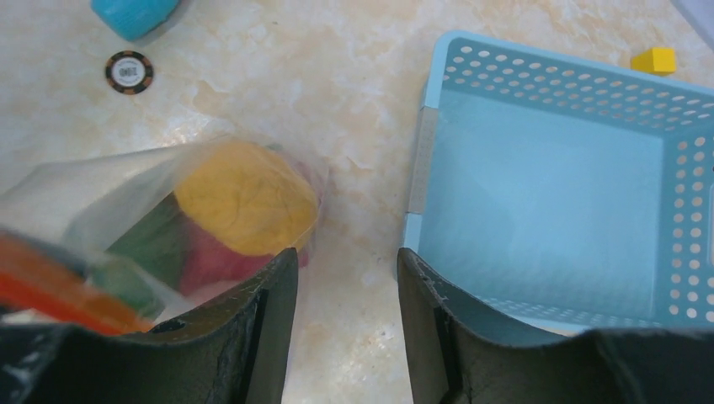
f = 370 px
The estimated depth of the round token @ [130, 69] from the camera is 320 mm.
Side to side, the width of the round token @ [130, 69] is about 39 mm.
